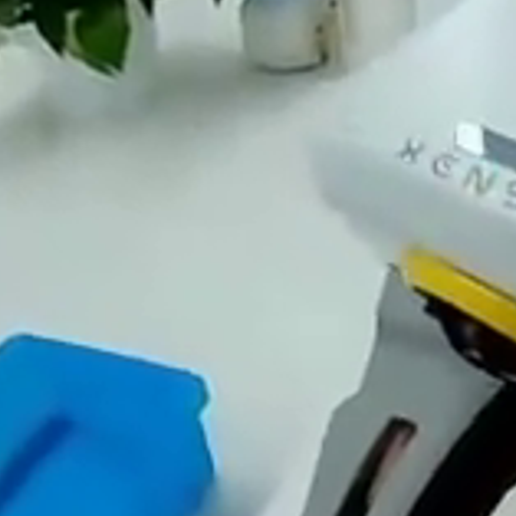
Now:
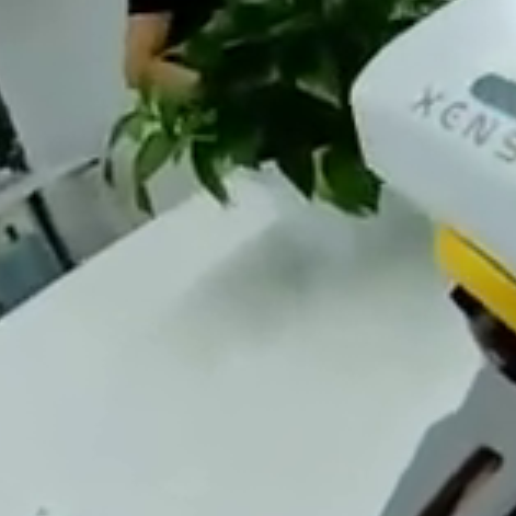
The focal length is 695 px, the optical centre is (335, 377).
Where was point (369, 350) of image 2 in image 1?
[101, 196]
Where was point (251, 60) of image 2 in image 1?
out of view
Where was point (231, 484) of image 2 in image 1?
out of view
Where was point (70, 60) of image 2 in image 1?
out of view
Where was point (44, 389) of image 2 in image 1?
out of view
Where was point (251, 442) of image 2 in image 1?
out of view
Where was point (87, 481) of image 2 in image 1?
out of view
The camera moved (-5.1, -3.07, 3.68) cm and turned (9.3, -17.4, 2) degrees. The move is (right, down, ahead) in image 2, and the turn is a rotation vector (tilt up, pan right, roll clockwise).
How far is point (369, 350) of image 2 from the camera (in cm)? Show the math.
Match in image 1: (101, 196)
Lens distortion: too large to triangulate
Depth ≈ 54.3 cm
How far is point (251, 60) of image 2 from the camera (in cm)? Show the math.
Match in image 1: out of view, so can't triangulate
Depth ≈ 58.5 cm
